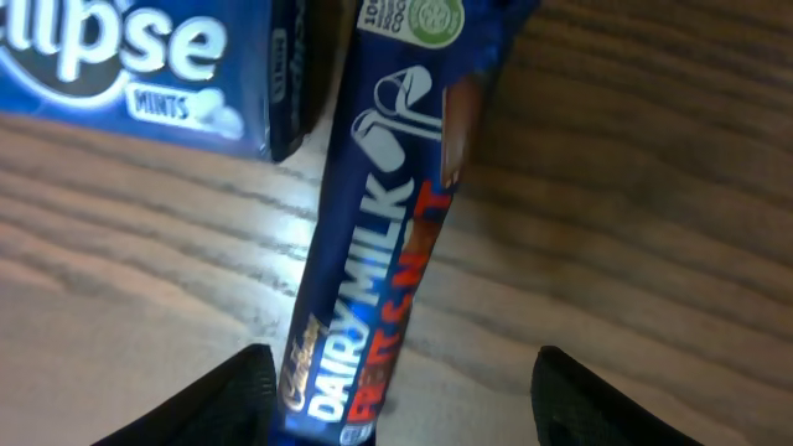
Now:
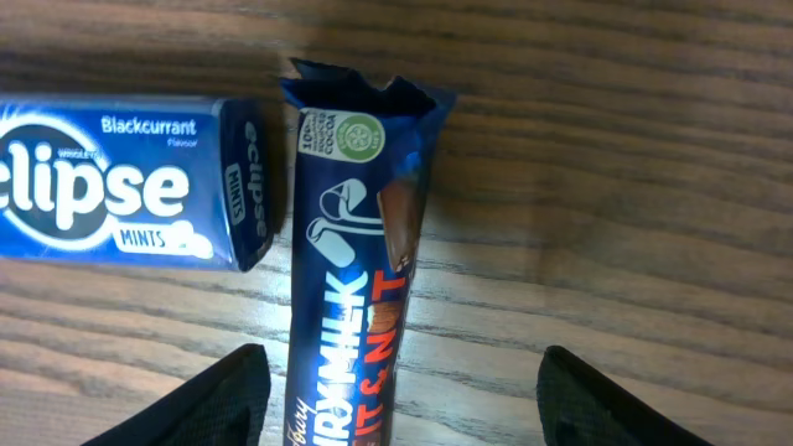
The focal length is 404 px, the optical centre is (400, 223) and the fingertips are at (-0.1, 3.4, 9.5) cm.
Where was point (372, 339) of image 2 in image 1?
[404, 259]
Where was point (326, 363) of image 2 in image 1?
[349, 280]
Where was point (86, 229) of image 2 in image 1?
[94, 86]
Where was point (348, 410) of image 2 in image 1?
[364, 334]
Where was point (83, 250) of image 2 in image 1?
[87, 112]
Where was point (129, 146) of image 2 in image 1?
out of view
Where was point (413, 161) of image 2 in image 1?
[488, 57]
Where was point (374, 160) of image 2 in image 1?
[448, 47]
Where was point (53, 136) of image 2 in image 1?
out of view
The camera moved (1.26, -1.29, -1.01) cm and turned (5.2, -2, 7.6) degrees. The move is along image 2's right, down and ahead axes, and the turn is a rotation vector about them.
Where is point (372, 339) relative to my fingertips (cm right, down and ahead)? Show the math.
Same point in image 1: (404, 259)
Lens distortion: small
Without the rotation = (404, 259) rotated by (-5.2, 2, -7.6) degrees = (425, 295)
Disparity in x = 425 - 372 = 53 px
Pixels from centre = 425 - 400 = 25 px
Depth = (focal length * move right - pixels from centre * move ahead) / disparity = (404 * 1.26 - 25 * (-1.01)) / 53 = (509.04 - (-25.25)) / 53 = 534.29 / 53 = 10.1 cm
Right of the camera = (x - centre x) * depth / focal length = (372 - 400) * 10.1 / 404 = -0.7 cm
Down from the camera = (y - centre y) * depth / focal length = (339 - 223) * 10.1 / 404 = 2.9 cm
From the fingertips = (right, down, depth) - fingertips = (-0.7, 2.9, 10.1) - (-0.1, 3.4, 9.5) = (-0.6, -0.5, 0.6) cm
Between the fingers? maybe
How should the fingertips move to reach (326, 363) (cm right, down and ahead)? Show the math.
Same point in image 1: (349, 280)
Lens distortion: small
Without the rotation = (349, 280) rotated by (-5.2, 2, -7.6) degrees = (373, 323)
Disparity in x = 373 - 326 = 47 px
Pixels from centre = 373 - 400 = -27 px
Depth = (focal length * move right - pixels from centre * move ahead) / disparity = (404 * 1.26 - (-27) * (-1.01)) / 47 = (509.04 - 27.27) / 47 = 481.77 / 47 = 10.3 cm
Right of the camera = (x - centre x) * depth / focal length = (326 - 400) * 10.3 / 404 = -1.9 cm
Down from the camera = (y - centre y) * depth / focal length = (363 - 223) * 10.3 / 404 = 3.6 cm
From the fingertips = (right, down, depth) - fingertips = (-1.9, 3.6, 10.3) - (-0.1, 3.4, 9.5) = (-1.8, 0.2, 0.8) cm
Between the fingers? maybe
